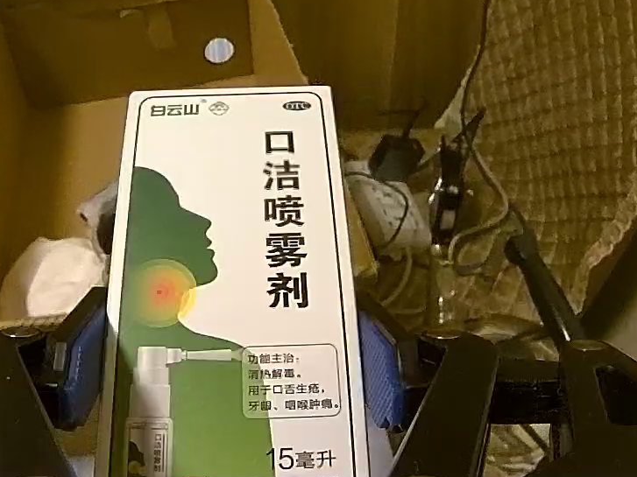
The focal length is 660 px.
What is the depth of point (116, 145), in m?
0.53
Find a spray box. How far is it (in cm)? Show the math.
Position in the image: (241, 284)
Edge pixels: (108, 281), (353, 290)
Size in the image = sqrt((353 - 108)^2 + (290 - 281)^2) = 245 px
True size: about 4.9 cm
Depth = focal length * true size / size in the image = 660 * 4.9 / 245 = 13.2 cm
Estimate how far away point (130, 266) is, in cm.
13.1
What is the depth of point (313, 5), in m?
0.94
